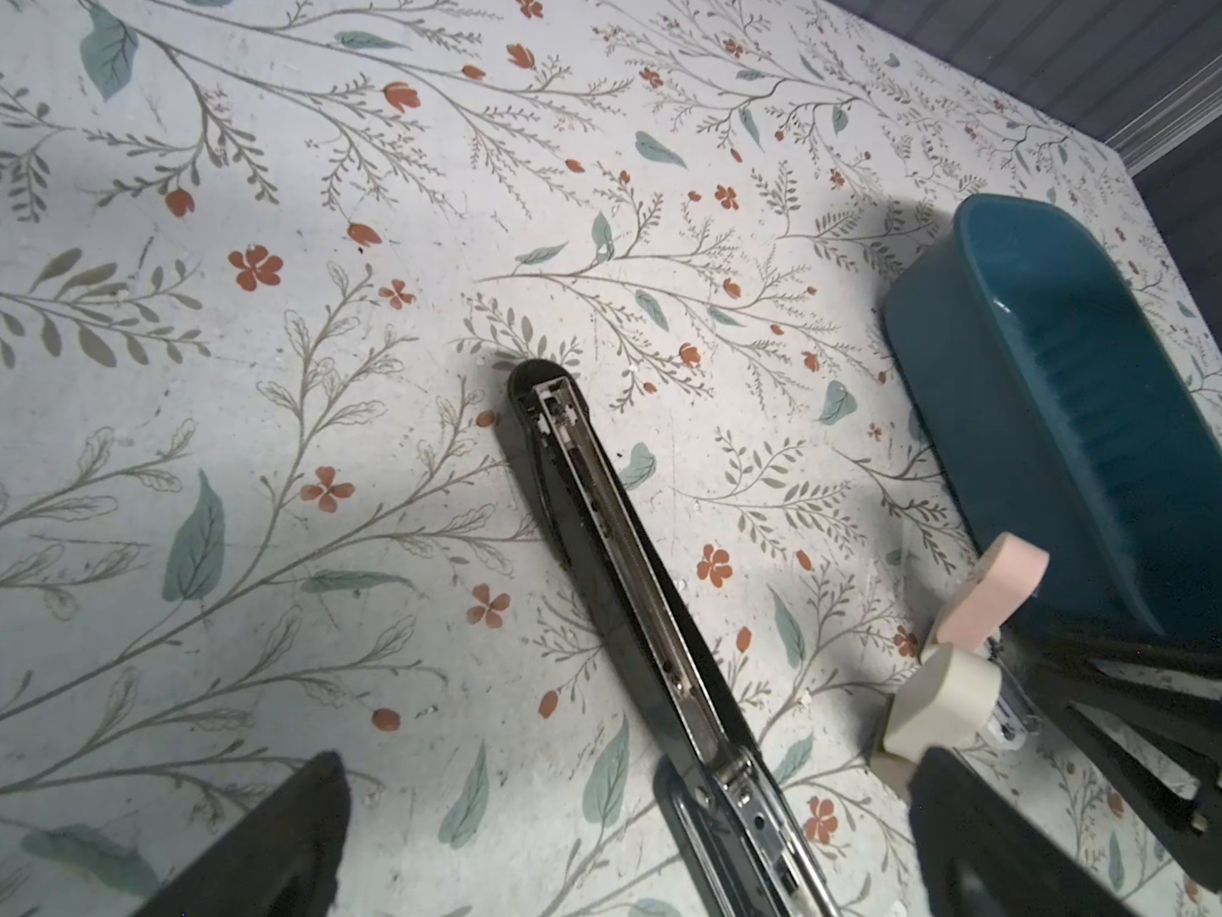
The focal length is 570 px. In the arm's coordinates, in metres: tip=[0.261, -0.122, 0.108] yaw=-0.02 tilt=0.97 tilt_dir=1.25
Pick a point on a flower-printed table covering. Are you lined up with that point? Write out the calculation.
Flower-printed table covering: pixel (217, 198)
Spot straight below the gripper: (494, 768)
Gap right in the picture: about -0.115 m
Gap up in the picture: about 0.169 m
Picture right, in the arm's axes = (cos(yaw), sin(yaw)) = (cos(-0.02), sin(-0.02)) = (1.000, -0.020)
Picture up, in the arm's axes = (-sin(yaw), cos(yaw)) = (0.020, 1.000)
Move = gap right * picture right + gap up * picture up = -0.115 * (1.000, -0.020) + 0.169 * (0.020, 1.000) = (-0.112, 0.171) m
Goal = tip + move = (0.261, -0.122) + (-0.112, 0.171) = (0.149, 0.049) m
Distance to move = sqrt((-0.112)^2 + 0.171^2) = 0.204 m
Lined up (within 0.02 m)? 0.204 >= 0.02, so no
